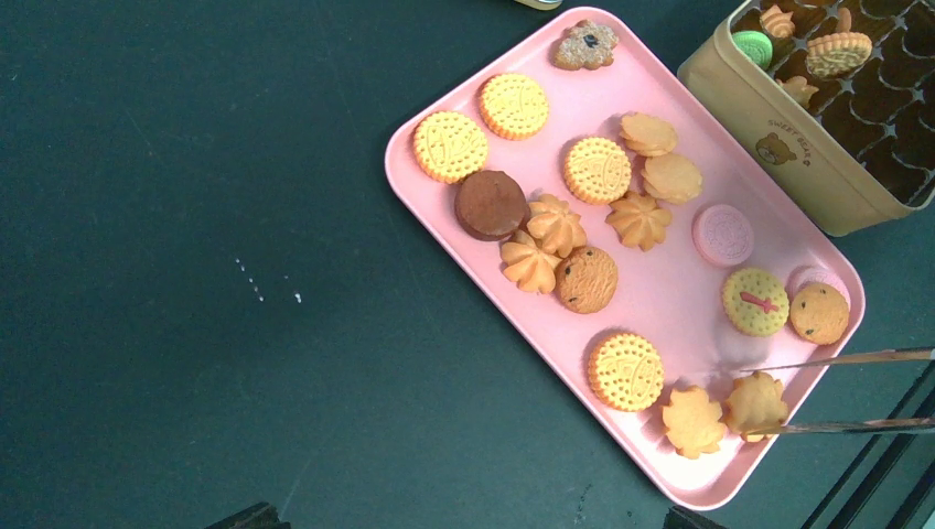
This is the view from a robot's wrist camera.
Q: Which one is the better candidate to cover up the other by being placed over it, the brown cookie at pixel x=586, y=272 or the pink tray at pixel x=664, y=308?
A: the pink tray
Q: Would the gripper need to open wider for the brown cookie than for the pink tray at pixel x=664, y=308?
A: no
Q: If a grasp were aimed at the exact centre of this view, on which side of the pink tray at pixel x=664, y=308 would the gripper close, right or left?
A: left
